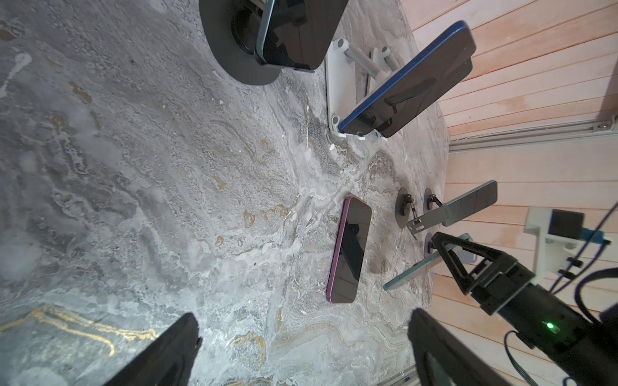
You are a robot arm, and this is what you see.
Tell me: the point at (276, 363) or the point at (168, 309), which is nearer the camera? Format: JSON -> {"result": "point at (168, 309)"}
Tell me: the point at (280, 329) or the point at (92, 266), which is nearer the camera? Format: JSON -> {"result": "point at (92, 266)"}
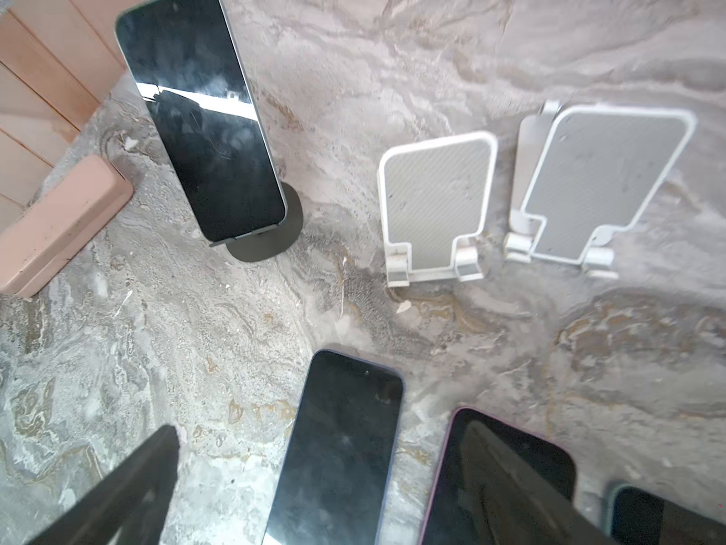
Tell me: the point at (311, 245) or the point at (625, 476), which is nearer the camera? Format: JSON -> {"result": "point at (625, 476)"}
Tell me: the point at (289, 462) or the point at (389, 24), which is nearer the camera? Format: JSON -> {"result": "point at (289, 462)"}
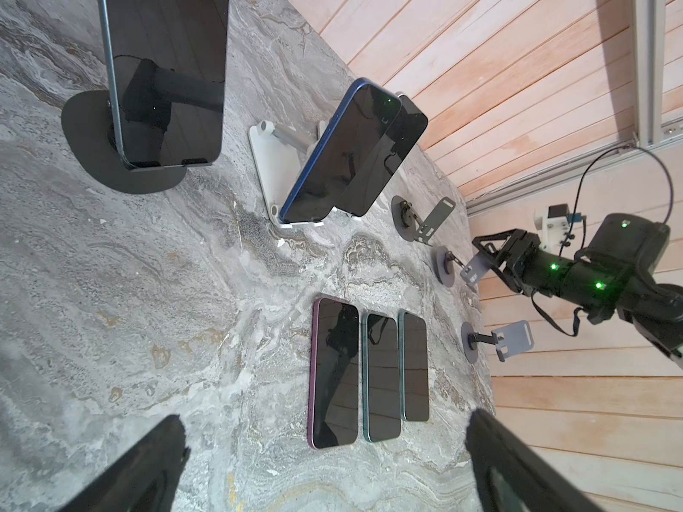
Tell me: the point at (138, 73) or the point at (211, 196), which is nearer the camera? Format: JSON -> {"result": "point at (138, 73)"}
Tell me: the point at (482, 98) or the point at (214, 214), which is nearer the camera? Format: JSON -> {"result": "point at (214, 214)"}
